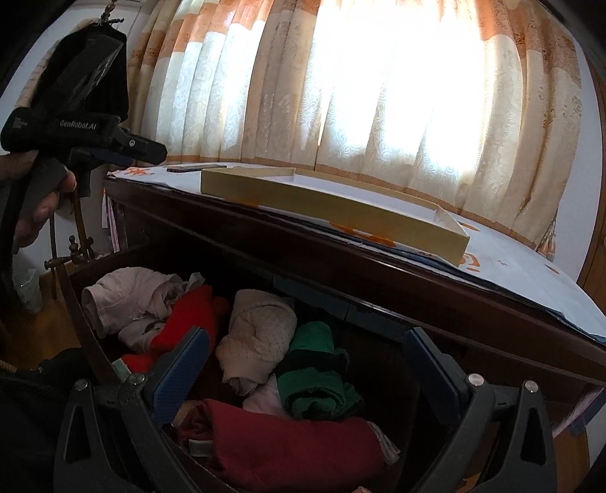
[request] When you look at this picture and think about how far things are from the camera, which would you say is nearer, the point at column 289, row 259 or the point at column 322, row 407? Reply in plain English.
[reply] That would be the point at column 322, row 407.
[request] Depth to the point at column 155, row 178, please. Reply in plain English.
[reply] Close to 0.34 metres.
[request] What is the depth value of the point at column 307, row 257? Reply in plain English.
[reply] Looks like 0.19 metres.
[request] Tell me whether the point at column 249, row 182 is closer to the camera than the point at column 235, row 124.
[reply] yep
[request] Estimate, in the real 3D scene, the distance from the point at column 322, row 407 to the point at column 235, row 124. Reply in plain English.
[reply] That's roughly 0.95 metres.
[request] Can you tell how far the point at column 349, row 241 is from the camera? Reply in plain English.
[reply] It's about 0.18 metres away.
